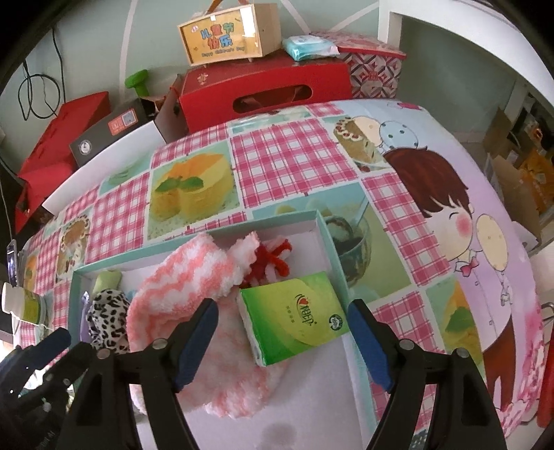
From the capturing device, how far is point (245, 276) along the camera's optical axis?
13.7 cm

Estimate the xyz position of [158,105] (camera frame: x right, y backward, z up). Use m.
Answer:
(-0.219, -0.276, 0.249)

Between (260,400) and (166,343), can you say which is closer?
(166,343)

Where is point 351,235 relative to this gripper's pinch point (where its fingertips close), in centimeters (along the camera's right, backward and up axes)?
(6.1, -5.2, 4.4)

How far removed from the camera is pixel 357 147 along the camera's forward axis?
0.736ft

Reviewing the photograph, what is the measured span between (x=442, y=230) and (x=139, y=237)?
324 mm

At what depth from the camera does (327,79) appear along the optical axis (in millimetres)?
311

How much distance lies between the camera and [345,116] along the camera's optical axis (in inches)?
9.99

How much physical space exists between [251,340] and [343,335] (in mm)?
70

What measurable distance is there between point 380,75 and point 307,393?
0.608m

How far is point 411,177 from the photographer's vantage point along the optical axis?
0.647ft

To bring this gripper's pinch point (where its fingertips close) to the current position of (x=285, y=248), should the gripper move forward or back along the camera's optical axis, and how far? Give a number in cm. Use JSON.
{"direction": "forward", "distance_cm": 2.9}

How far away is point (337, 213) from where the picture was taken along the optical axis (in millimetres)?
191

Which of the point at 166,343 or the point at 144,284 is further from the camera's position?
the point at 144,284

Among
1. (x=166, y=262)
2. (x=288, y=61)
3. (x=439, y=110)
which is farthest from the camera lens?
(x=439, y=110)

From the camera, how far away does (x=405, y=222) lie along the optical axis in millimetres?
179

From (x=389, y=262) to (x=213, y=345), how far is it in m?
0.150

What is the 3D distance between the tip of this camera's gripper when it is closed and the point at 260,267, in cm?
3.0

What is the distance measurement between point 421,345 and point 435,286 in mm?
53

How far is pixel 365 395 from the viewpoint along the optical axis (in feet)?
0.379

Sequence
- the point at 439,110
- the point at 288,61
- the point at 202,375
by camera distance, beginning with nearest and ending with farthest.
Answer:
the point at 202,375 → the point at 288,61 → the point at 439,110

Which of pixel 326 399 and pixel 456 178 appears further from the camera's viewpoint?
pixel 456 178

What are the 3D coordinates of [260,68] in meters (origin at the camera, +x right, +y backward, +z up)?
(-0.037, -0.292, 0.323)

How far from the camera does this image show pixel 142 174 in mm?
247

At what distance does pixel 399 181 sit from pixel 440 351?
174 millimetres

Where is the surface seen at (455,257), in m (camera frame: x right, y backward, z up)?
(0.166, -0.153, -0.012)

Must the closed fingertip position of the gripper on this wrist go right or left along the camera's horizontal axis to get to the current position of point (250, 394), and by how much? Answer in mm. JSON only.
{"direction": "left", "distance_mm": 21}
